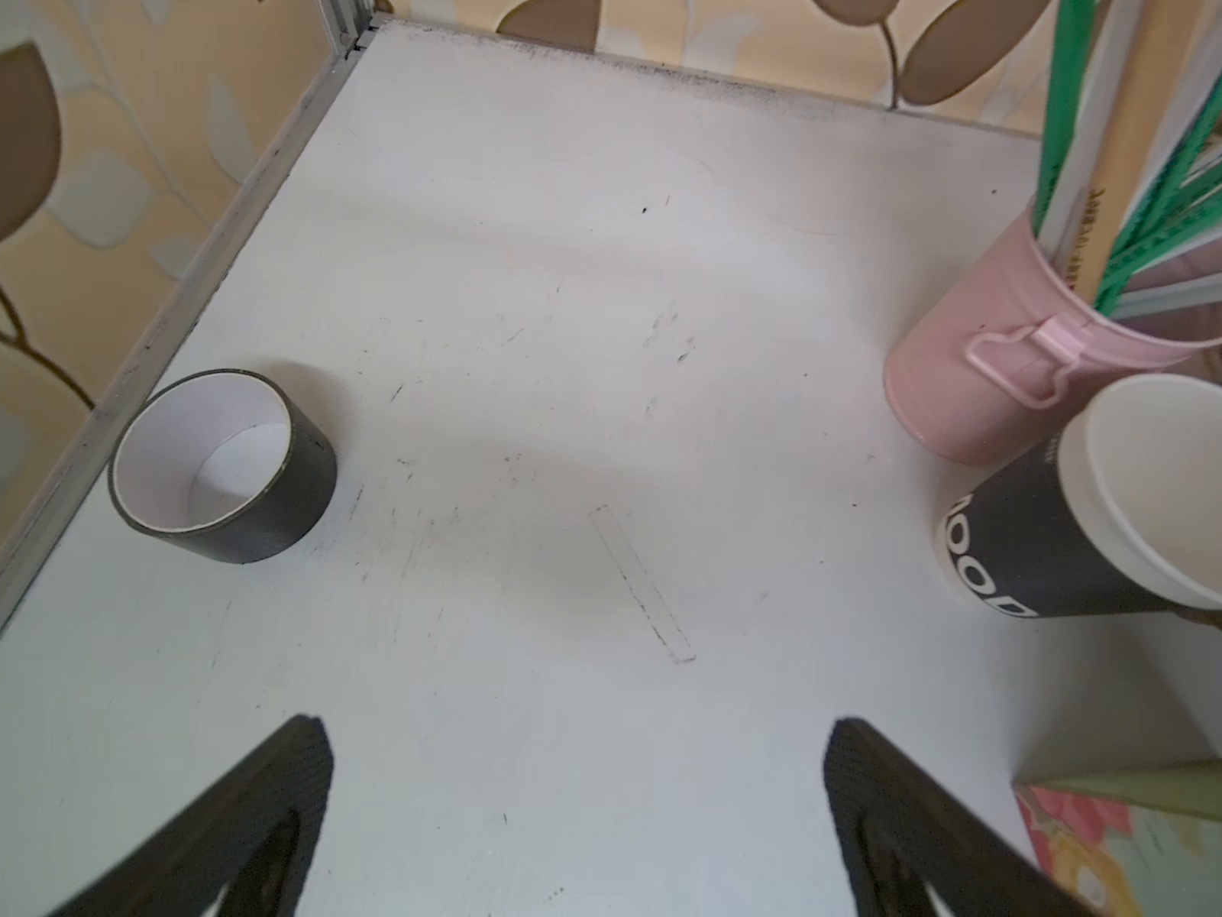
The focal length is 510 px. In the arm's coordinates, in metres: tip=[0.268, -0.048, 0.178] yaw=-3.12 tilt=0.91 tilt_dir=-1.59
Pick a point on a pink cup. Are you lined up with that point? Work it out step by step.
Pink cup: at (1010, 354)
Spot straight below the gripper: (556, 735)
Gap right in the picture ≈ 0.212 m
Gap up in the picture ≈ 0.150 m
Picture right, in the arm's axes = (cos(yaw), sin(yaw)) = (cos(-3.12), sin(-3.12)) = (-1.000, -0.022)
Picture up, in the arm's axes = (-sin(yaw), cos(yaw)) = (0.022, -1.000)
Move = gap right × picture right + gap up × picture up = 0.212 × (-1.000, -0.022) + 0.150 × (0.022, -1.000) = (-0.209, -0.155) m
Target = tip + move = (0.268, -0.048) + (-0.209, -0.155) = (0.059, -0.203) m
Length of the move = √((-0.209)² + (-0.155)²) = 0.260 m
Lined up (within 0.02 m)? 0.260 ≥ 0.02, so no
